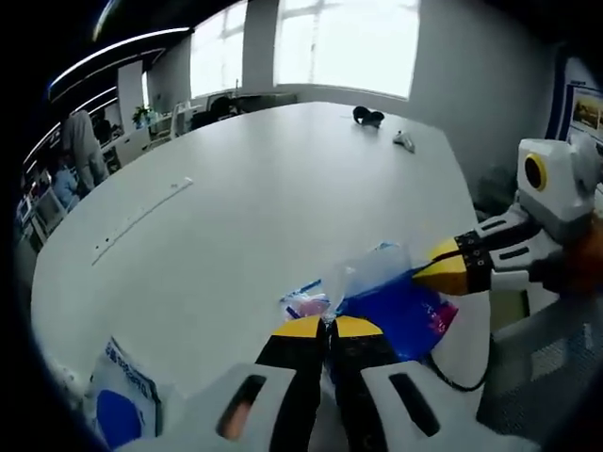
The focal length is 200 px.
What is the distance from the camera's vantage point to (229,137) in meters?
0.589

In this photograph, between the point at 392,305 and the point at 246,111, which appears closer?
the point at 392,305

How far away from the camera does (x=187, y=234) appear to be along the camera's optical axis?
0.804 ft

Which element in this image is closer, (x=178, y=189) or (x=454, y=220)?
(x=454, y=220)

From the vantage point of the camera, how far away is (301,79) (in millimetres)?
1951

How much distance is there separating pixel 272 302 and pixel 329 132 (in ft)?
2.094

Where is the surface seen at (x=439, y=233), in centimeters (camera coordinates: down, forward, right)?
(0.1, 27.9, 18.8)

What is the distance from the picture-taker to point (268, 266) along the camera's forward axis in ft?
0.715

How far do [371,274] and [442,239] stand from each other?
190 millimetres

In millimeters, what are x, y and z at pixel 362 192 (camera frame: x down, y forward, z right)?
(-71, 348, 74)

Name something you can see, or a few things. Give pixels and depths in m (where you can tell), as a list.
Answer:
- socket strip [138, 217]
- white table [284, 179]: 0.367 m

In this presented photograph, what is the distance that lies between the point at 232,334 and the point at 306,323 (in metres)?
0.104

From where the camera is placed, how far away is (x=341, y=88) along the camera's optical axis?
1.802m

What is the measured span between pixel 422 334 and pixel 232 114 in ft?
8.992

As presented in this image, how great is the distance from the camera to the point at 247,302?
0.597 feet

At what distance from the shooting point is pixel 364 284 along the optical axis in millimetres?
146

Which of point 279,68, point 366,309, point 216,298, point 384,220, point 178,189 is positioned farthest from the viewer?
point 279,68

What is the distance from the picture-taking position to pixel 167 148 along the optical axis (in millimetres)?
574
